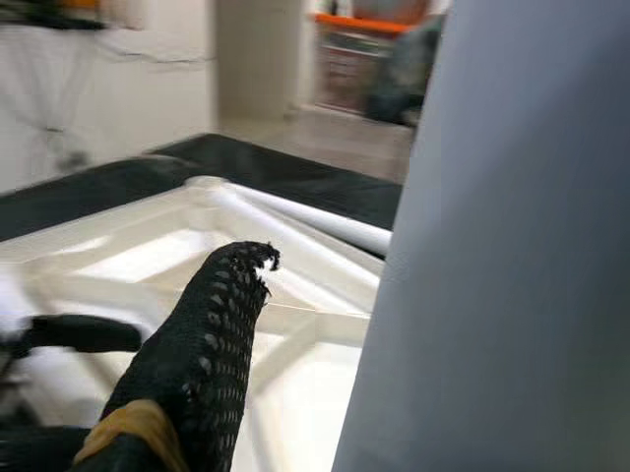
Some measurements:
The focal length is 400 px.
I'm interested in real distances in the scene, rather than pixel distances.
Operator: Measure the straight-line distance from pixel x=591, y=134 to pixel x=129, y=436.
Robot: 9.0 cm
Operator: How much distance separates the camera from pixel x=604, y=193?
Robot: 7.0 cm
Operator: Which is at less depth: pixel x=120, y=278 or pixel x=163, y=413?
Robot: Pixel x=163, y=413
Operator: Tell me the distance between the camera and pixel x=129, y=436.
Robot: 6.1 cm
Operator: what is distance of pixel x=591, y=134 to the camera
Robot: 6.9 cm
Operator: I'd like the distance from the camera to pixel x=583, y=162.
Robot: 7.0 cm
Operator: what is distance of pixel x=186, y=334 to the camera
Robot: 6.8 cm
